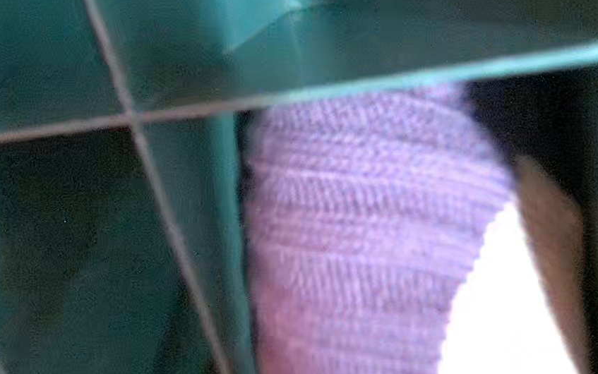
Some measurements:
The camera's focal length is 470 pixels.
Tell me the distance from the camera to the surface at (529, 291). 3 inches
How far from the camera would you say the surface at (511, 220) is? 3 inches
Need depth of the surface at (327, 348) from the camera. 3 inches
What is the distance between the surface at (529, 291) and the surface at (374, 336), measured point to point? 1 inch
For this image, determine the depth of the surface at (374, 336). 3 inches
